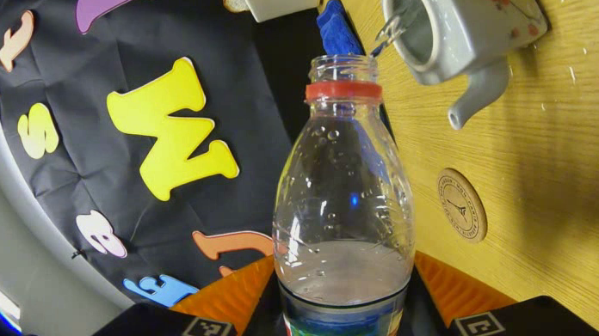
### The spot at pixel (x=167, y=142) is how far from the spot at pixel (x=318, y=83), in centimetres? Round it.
59 cm

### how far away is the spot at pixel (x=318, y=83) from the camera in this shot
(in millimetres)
89 mm

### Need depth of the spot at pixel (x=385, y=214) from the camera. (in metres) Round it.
0.09 m

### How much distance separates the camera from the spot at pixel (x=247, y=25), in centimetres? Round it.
48 cm

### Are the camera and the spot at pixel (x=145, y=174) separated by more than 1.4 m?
No

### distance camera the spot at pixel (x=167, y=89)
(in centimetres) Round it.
54 cm

